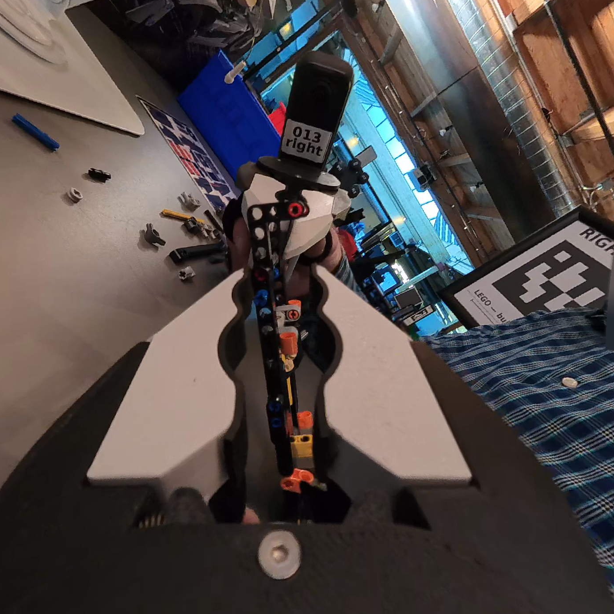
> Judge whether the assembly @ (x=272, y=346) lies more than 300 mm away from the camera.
No
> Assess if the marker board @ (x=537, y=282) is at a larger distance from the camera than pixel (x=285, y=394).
Yes
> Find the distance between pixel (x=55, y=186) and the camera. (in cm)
About 19 cm from the camera.
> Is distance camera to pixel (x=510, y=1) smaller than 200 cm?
No
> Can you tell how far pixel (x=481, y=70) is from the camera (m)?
3.81 m, roughly.
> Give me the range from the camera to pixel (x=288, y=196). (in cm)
About 27 cm.
